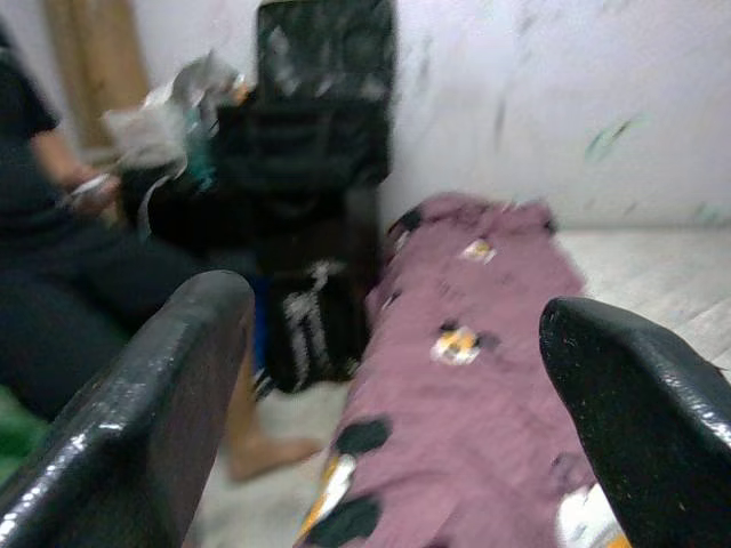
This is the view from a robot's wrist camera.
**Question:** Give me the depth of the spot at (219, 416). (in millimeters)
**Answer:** Around 87 mm.

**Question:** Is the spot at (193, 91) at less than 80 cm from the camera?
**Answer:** No.

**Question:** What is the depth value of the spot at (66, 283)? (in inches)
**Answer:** Around 33.7 in.

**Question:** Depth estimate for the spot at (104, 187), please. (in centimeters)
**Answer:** Around 92.5 cm.

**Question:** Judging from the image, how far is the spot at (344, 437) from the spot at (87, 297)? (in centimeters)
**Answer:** Around 57.4 cm.

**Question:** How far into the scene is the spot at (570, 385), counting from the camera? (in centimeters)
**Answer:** Around 9.2 cm.

